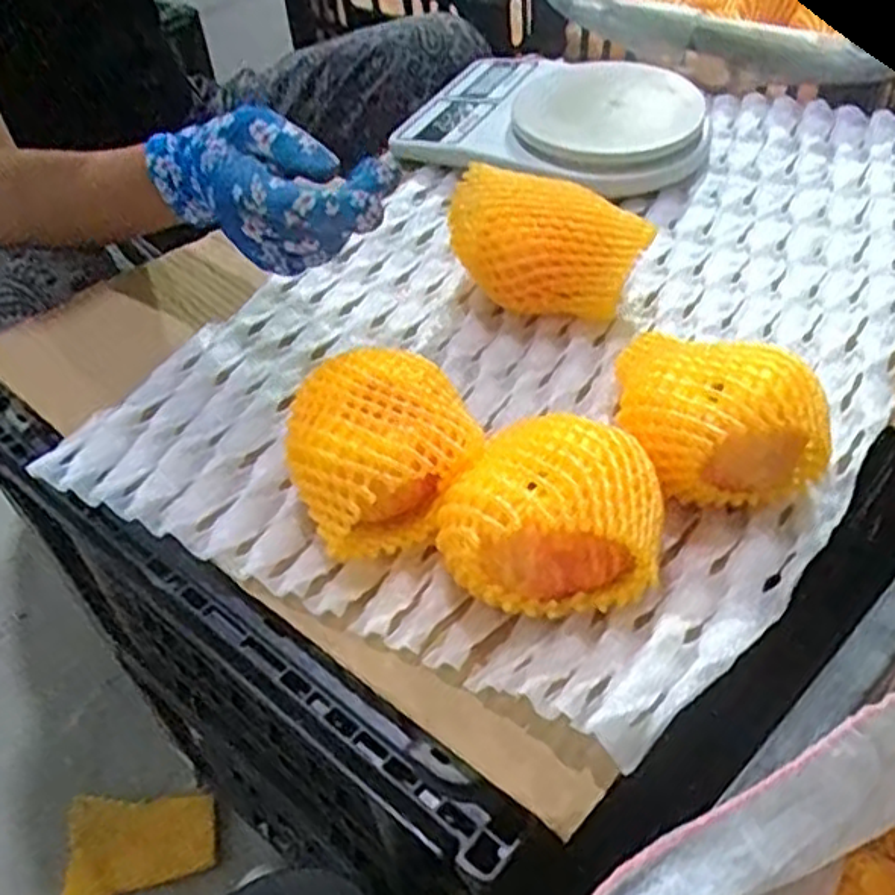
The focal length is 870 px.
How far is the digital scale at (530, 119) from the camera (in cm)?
65.3
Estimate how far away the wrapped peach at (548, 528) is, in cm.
37.3
